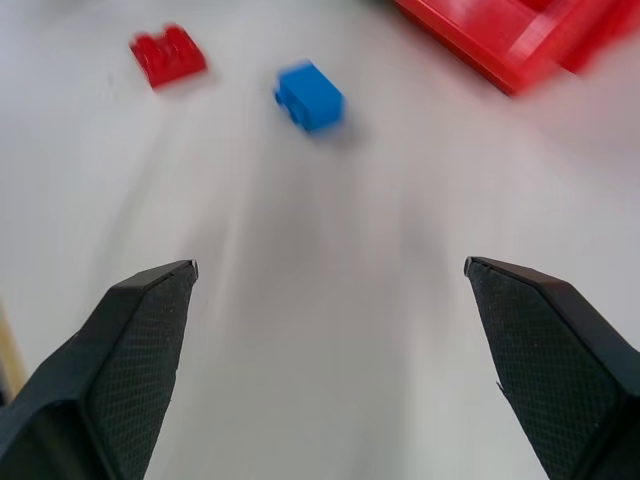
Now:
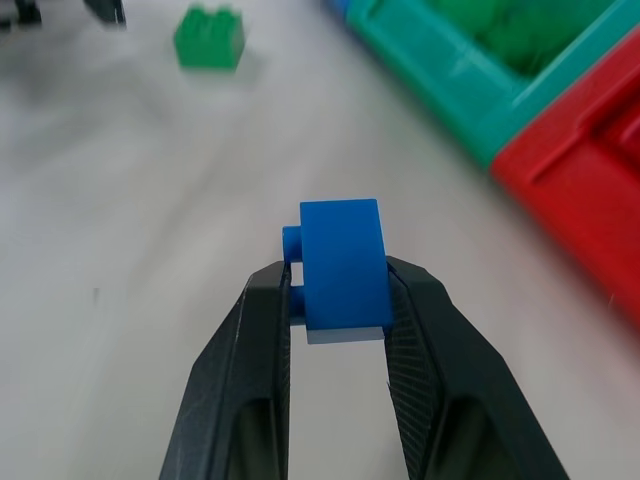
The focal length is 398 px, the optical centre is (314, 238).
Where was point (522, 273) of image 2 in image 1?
[381, 49]
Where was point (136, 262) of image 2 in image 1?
[120, 79]
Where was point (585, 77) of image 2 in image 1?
out of view
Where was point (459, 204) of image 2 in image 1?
[340, 19]
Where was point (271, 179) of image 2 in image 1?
[206, 22]
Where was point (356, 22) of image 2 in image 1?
out of view
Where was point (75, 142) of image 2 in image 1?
[47, 16]
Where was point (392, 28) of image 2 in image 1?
out of view
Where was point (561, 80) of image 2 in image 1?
out of view
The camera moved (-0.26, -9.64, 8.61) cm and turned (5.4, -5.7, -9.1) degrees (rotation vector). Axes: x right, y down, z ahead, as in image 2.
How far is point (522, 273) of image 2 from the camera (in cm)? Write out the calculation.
In image 1: (381, 49)
Lens distortion: small
Without the rotation = (381, 49) rotated by (-5.4, 5.7, 9.1) degrees = (445, 105)
Disparity in y = 105 − 273 = -168 px
Pixels from centre = 105 − 238 = -133 px
Depth = (focal length × move down − pixels from centre × move ahead) / disparity = (398 × (-9.64) − (-133) × 8.61) / (-168) = (-3836.72 − (-1145.13)) / (-168) = -2691.59 / (-168) = 16.0 cm
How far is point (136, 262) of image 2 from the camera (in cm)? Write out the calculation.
In image 1: (120, 79)
Lens distortion: small
Without the rotation = (120, 79) rotated by (-5.4, 5.7, 9.1) degrees = (195, 103)
Disparity in y = 103 − 262 = -159 px
Pixels from centre = 103 − 238 = -135 px
Depth = (focal length × move down − pixels from centre × move ahead) / disparity = (398 × (-9.64) − (-135) × 8.61) / (-159) = (-3836.72 − (-1162.35)) / (-159) = -2674.37 / (-159) = 16.8 cm
